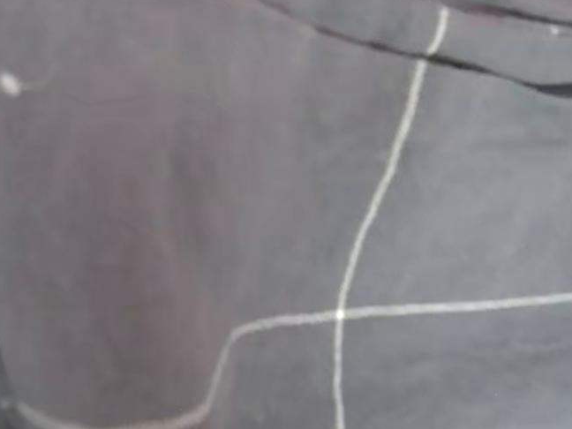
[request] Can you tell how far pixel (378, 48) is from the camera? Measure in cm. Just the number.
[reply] 11.6
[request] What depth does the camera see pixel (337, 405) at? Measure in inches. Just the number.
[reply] 4.7
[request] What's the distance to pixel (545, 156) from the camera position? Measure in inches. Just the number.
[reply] 5.3
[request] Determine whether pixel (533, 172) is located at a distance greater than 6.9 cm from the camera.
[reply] yes
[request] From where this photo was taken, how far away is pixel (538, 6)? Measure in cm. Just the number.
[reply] 13.6
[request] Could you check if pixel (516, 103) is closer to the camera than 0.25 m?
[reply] yes
